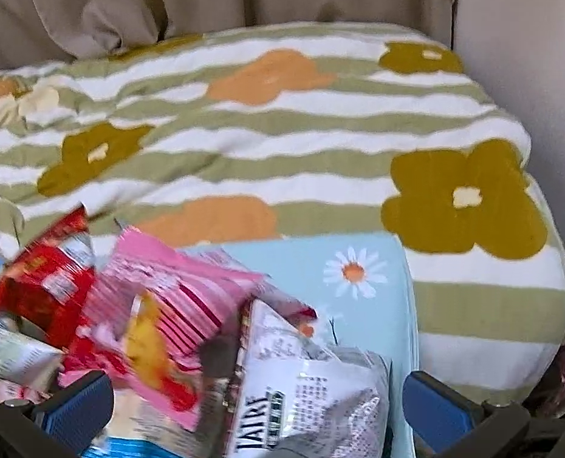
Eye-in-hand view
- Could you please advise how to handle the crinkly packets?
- Grip gently without crushing them.
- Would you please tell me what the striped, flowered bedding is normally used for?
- It is normally used to cover a bed and keep people warm.
- How much is the distance from the red bag near (47, 272) to the pink bag near (175, 296)? Reply in plain English.
- They're about 11.3 cm apart.
- ok so the spot at pixel (149, 284) and the pale blue daisy-print tray near (369, 259), which one is further away from the camera in this shot
Reply in plain English.
- The pale blue daisy-print tray near (369, 259) sits farther back.
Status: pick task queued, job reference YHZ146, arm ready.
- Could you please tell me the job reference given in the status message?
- YHZ146
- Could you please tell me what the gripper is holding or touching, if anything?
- The gripper's fingers are open and do not appear to be holding anything.
- how far away is the green-striped flowered blanket near (248, 138) from the pale blue daisy-print tray near (369, 259)
Reply in plain English.
- Roughly 51.7 cm in a straight line.
